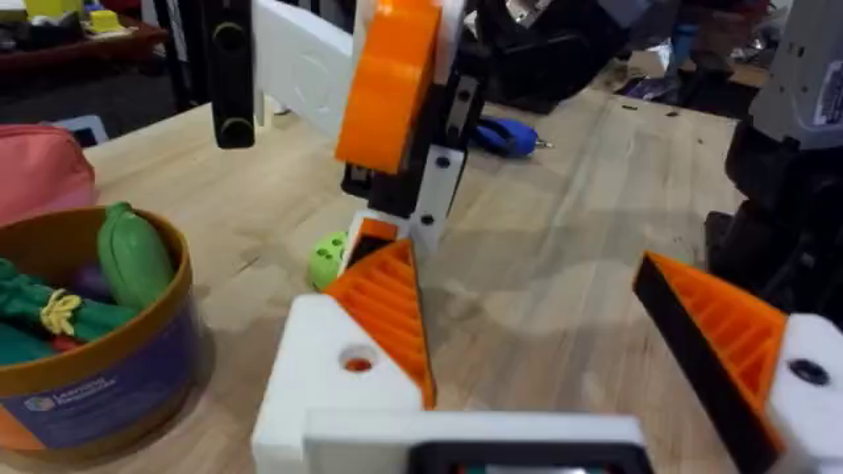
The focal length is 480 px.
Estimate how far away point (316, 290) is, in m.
0.41
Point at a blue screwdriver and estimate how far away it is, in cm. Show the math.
Position in the image: (507, 136)
Edges: (505, 157), (519, 123)
Size in the image = sqrt((519 - 505)^2 + (157 - 123)^2) = 37 px
Actual size ≈ 4.7 cm
Depth = focal length * actual size / size in the image = 480 * 4.7 / 37 = 61.0 cm
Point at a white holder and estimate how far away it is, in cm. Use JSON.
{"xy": [323, 387], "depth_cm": 12.3}
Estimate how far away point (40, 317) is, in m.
0.26
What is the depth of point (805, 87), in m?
0.33
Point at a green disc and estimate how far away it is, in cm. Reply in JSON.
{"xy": [327, 258], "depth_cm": 41.4}
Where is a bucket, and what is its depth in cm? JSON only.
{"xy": [92, 356], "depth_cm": 23.1}
